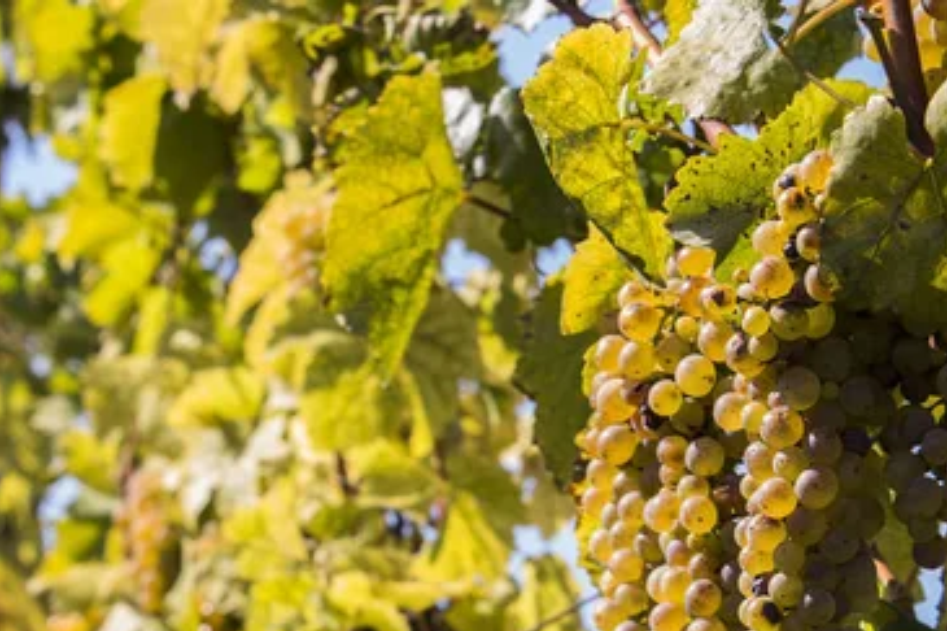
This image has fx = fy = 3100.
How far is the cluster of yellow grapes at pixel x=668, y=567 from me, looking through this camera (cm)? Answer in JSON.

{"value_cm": 104.2}

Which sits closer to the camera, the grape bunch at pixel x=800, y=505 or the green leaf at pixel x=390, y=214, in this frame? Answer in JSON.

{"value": "grape bunch"}

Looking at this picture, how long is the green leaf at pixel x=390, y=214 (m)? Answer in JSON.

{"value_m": 0.118}

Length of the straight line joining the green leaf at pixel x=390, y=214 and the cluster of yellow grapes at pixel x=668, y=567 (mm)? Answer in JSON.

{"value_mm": 289}

